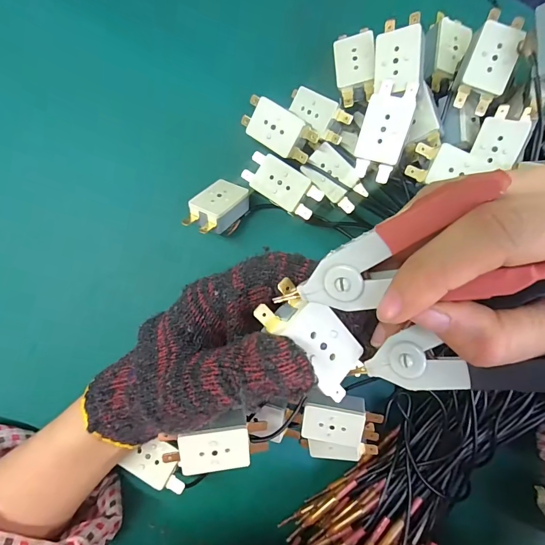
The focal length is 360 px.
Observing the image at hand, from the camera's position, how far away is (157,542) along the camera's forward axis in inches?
10.33

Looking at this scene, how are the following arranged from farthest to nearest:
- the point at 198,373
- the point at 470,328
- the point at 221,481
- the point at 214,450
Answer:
the point at 221,481, the point at 214,450, the point at 198,373, the point at 470,328

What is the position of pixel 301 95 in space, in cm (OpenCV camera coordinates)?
(2.1, -13.0, 26.6)

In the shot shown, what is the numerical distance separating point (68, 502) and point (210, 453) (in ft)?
0.328

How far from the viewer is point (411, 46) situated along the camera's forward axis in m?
0.220

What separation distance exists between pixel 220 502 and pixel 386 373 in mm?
192

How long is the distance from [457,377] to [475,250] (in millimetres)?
57

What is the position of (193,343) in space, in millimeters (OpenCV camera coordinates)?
(-37, 34, 171)

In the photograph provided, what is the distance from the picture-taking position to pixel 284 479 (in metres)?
0.273

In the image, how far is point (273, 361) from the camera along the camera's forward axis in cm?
13.2

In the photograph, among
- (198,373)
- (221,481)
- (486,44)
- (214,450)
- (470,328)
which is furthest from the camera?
(221,481)

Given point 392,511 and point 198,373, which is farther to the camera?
point 392,511

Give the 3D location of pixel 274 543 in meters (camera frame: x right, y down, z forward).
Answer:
(0.002, 0.197, 0.262)

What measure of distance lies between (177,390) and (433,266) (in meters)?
0.115

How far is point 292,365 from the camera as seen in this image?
0.435 feet

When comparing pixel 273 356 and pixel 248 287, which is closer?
pixel 273 356

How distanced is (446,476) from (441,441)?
0.078 feet

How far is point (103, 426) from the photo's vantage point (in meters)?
0.187

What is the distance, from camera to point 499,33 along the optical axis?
0.220m

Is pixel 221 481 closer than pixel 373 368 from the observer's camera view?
No

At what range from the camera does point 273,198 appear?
257 mm

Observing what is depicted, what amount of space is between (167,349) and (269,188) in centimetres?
13.8

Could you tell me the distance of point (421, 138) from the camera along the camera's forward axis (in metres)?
0.242
